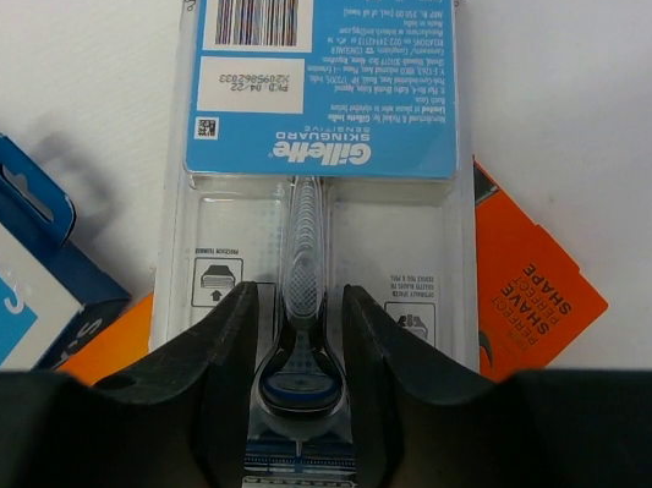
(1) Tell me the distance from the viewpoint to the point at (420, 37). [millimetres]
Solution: 147 millimetres
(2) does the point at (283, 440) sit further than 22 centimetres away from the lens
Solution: No
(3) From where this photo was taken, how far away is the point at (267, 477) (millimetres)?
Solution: 132 millimetres
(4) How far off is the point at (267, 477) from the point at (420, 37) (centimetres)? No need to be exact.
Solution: 14 centimetres
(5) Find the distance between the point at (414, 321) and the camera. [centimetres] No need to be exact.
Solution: 15 centimetres
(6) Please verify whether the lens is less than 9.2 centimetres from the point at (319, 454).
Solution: No
